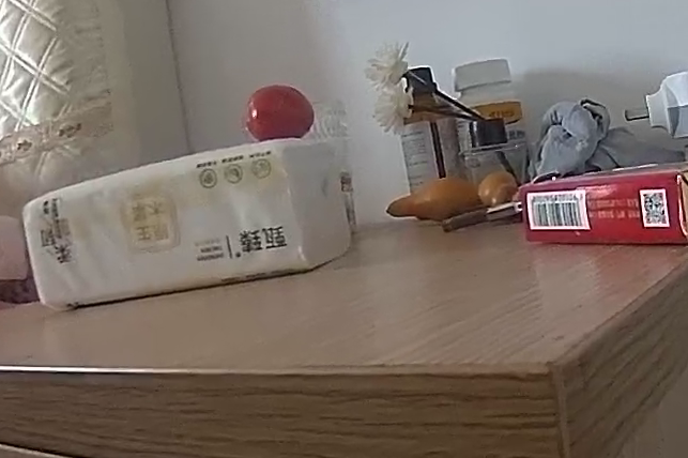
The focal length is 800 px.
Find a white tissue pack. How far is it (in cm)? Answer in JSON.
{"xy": [261, 207], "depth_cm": 32.0}
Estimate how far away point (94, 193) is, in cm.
33.7
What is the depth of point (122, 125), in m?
0.681
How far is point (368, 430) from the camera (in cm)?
14.1
